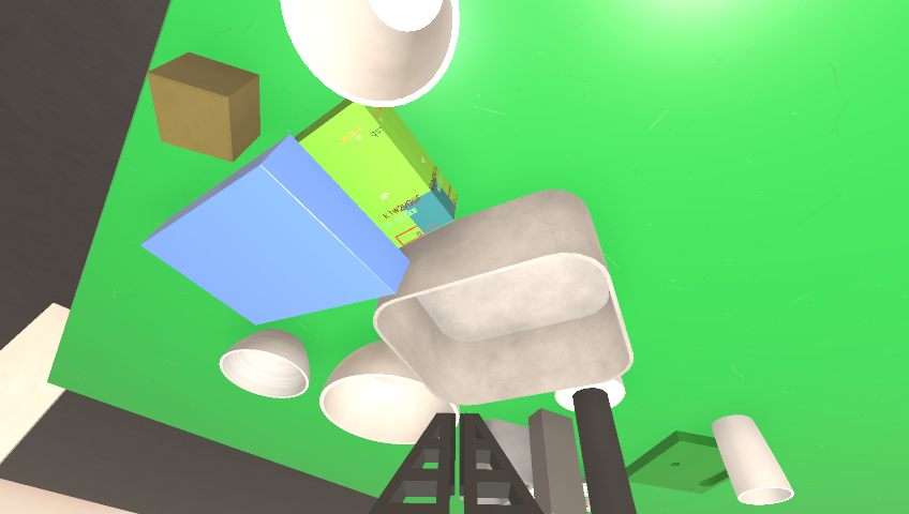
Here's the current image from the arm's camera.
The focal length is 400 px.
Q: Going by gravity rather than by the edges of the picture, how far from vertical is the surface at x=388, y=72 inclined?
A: 7 degrees
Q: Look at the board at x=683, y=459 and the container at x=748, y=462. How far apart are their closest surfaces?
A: 1.7 cm
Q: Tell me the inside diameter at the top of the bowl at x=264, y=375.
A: 10.1 cm
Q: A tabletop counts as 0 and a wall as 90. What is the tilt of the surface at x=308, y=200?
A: 75 degrees
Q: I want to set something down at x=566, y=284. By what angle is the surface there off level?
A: 0 degrees
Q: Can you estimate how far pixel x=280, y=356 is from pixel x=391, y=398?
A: 17.2 cm
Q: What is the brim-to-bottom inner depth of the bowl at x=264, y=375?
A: 4.6 cm
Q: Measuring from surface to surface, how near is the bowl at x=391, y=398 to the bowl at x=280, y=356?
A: 2.5 cm
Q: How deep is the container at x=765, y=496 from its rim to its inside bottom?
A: 9.1 cm
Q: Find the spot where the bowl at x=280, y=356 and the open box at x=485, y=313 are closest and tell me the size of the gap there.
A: 15.8 cm
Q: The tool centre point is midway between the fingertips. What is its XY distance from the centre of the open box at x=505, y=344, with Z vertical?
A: 18.8 cm
